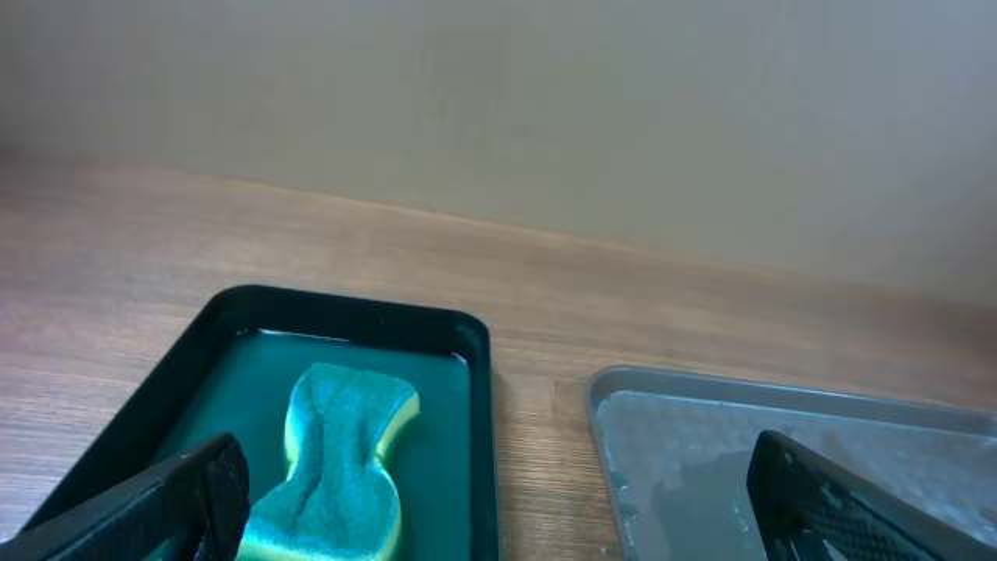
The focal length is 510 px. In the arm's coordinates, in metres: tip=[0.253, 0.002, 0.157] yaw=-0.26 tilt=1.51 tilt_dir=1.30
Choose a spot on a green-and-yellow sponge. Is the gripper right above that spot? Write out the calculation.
Green-and-yellow sponge: at (327, 516)
Where the gripper would land: below the image
Error right in the image ≈ -0.050 m
Error up in the image ≈ 0.080 m
Image right, in the arm's axes = (cos(yaw), sin(yaw)) = (cos(-0.26), sin(-0.26)) = (0.966, -0.257)
Image up, in the arm's axes = (-sin(yaw), cos(yaw)) = (0.257, 0.966)
Move = error right * image right + error up * image up = -0.050 * (0.966, -0.257) + 0.080 * (0.257, 0.966) = (-0.028, 0.090) m
New position = tip + move = (0.253, 0.002) + (-0.028, 0.090) = (0.225, 0.092) m
Length of the move = sqrt((-0.028)^2 + 0.090^2) = 0.094 m
Lined up (within 0.02 m)? 0.094 >= 0.02, so no
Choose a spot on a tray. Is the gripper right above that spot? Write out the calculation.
Tray: at (676, 421)
Where the gripper would land: below the image
Error right in the image ≈ 0.166 m
Error up in the image ≈ 0.205 m
Image right, in the arm's axes = (cos(yaw), sin(yaw)) = (cos(-0.26), sin(-0.26)) = (0.966, -0.257)
Image up, in the arm's axes = (-sin(yaw), cos(yaw)) = (0.257, 0.966)
Move = error right * image right + error up * image up = 0.166 * (0.966, -0.257) + 0.205 * (0.257, 0.966) = (0.213, 0.155) m
New position = tip + move = (0.253, 0.002) + (0.213, 0.155) = (0.466, 0.157) m
Length of the move = sqrt(0.213^2 + 0.155^2) = 0.263 m
Lined up (within 0.02 m)? 0.263 >= 0.02, so no
